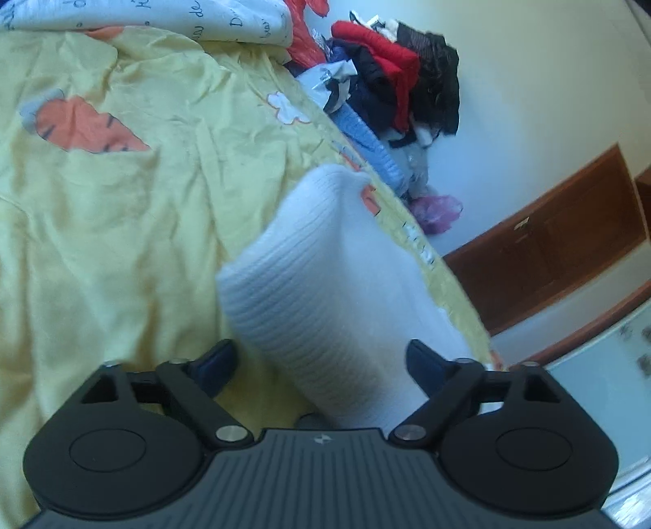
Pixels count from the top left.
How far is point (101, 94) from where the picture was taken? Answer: 138 millimetres
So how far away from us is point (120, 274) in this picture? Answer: 113 millimetres
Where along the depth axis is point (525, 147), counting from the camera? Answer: 1684 millimetres
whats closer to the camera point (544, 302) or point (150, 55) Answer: Point (150, 55)
